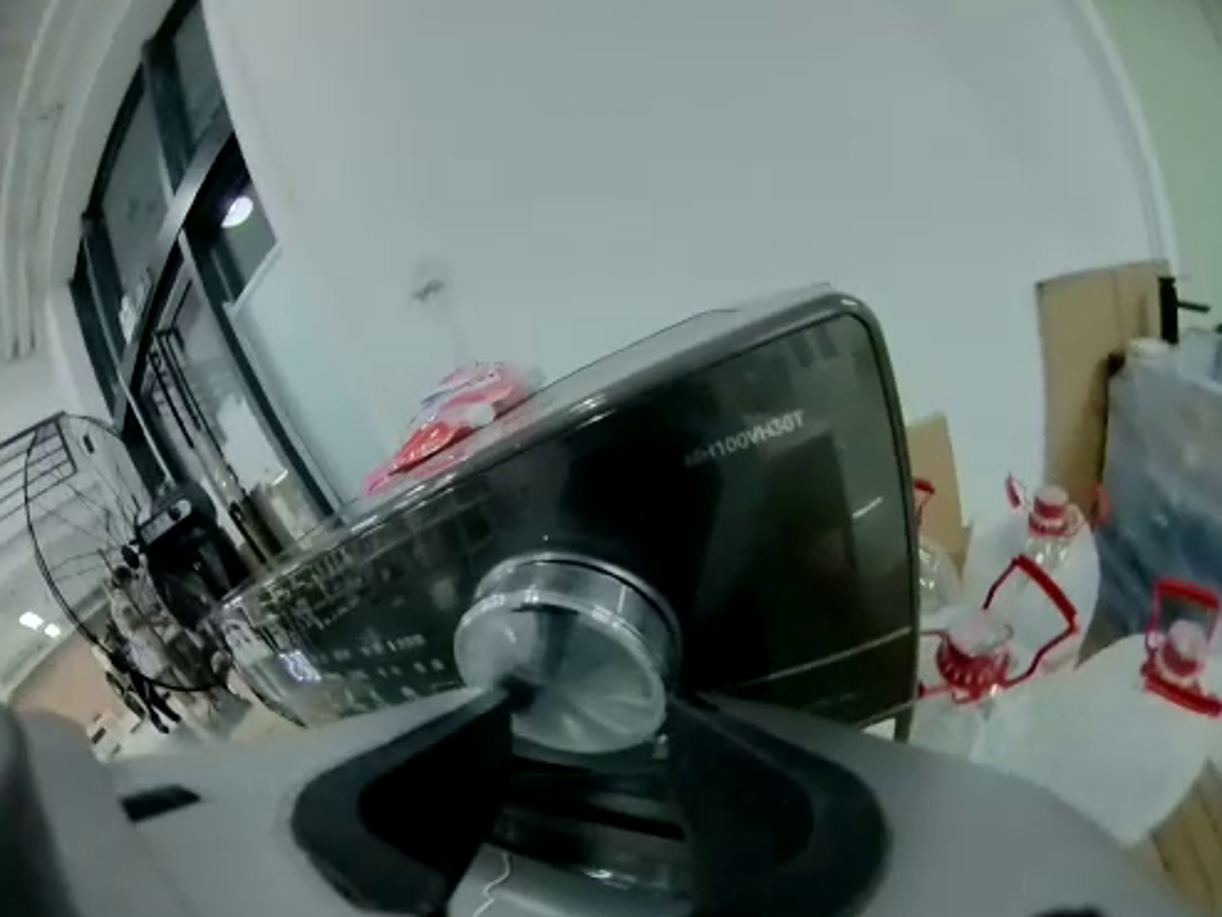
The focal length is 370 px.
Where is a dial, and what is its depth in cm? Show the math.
Pixel: (566, 648)
Opposite edges: (460, 625), (671, 681)
Size in the image = sqrt((671 - 460)**2 + (681 - 625)**2) = 218 px
True size ~ 5.6 cm
Distance = focal length * true size / size in the image = 370 * 5.6 / 218 = 9.5 cm
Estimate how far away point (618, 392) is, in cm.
8.4
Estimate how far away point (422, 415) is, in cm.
37.4
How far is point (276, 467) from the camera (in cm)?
161.8
